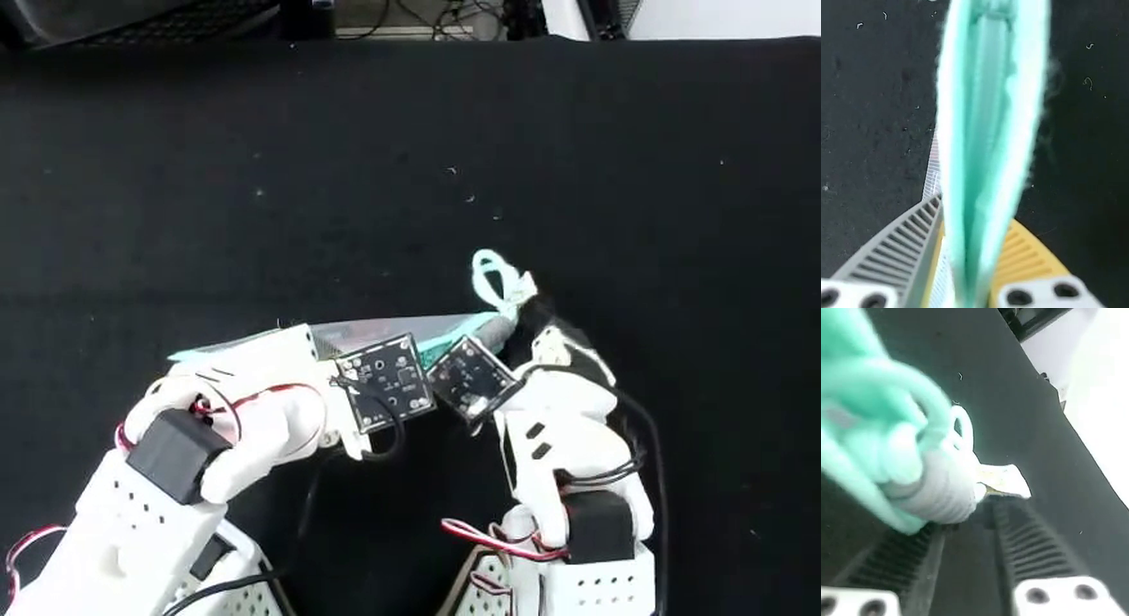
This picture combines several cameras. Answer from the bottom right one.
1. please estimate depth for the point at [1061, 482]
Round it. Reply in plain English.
Looking through the camera, the point at [1061, 482] is about 39cm away.
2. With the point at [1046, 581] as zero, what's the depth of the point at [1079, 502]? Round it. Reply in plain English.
Seen from the camera, the point at [1079, 502] lies further off than the point at [1046, 581] by about 33cm.
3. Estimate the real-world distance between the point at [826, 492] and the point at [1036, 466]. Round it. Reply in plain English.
The point at [1036, 466] lies at a distance from the point at [826, 492] of about 25cm.
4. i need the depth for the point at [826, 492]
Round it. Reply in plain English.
From the lens, the point at [826, 492] is about 19cm away.
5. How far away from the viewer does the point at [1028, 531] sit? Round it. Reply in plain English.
Seen from the camera, the point at [1028, 531] lies at a depth of 11cm.
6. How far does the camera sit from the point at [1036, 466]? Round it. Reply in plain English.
The estimated depth of the point at [1036, 466] from the camera is 37cm.
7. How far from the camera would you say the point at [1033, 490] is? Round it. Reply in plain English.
Along the camera's viewing axis, the point at [1033, 490] is 35cm out.
